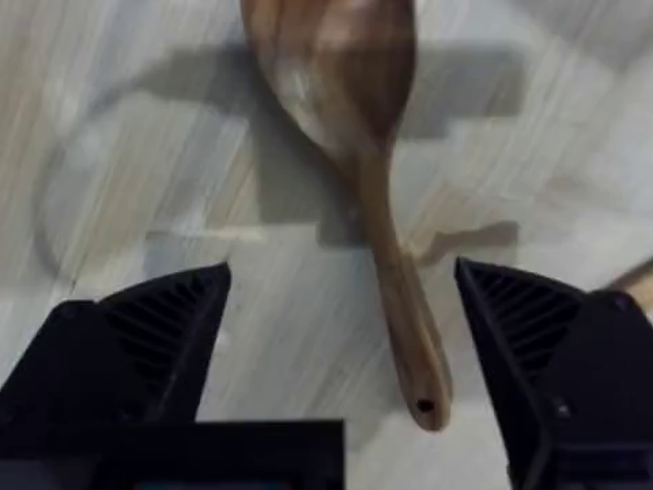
Query: What's the depth of the wooden spoon located at (351, 151) in this frame? Round it.
Result: The wooden spoon located at (351, 151) has a depth from the camera of 0.21 meters.
Query: The point at (106, 63) from the wooden spoon located at (351, 151), distance? Round it.
Result: The vector from the point at (106, 63) to the wooden spoon located at (351, 151) has a length of 0.11 meters.
Query: How far is the point at (574, 48) away from the point at (474, 376)? Round it.
Result: The straight-line distance between the point at (574, 48) and the point at (474, 376) is 0.17 meters.
Query: How much distance separates the camera from the point at (256, 278)? Round it.
Result: In camera coordinates, the point at (256, 278) has a depth of 0.25 meters.
